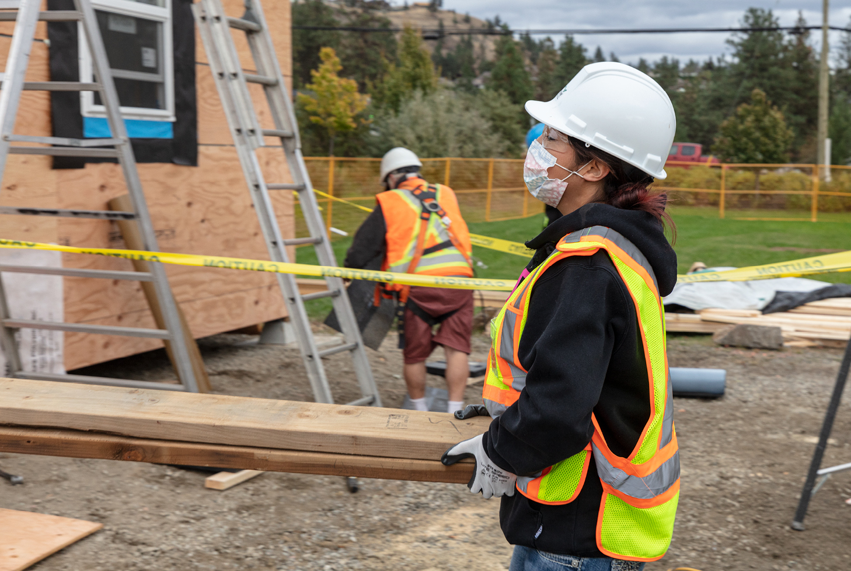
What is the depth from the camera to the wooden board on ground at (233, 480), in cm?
429.7
